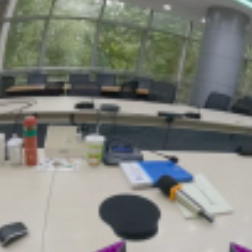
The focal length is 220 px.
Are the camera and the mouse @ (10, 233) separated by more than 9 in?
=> Yep.
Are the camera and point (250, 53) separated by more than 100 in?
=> Yep.
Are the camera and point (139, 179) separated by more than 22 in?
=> Yep.
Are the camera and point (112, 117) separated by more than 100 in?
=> Nope.
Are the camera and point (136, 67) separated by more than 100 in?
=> Yep.
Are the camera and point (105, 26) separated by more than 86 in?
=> Yep.
